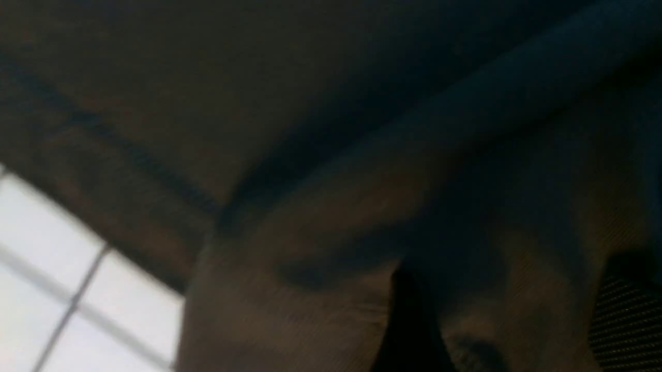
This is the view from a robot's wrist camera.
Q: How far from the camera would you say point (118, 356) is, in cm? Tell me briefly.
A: The depth is 14.3 centimetres.
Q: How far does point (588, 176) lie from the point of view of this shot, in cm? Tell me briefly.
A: It's roughly 12.6 centimetres from the lens.
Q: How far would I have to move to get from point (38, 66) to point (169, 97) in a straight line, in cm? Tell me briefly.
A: Estimated: 4.0 centimetres.
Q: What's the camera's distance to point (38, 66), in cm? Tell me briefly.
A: It's 13.3 centimetres away.
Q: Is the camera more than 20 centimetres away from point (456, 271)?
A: No.
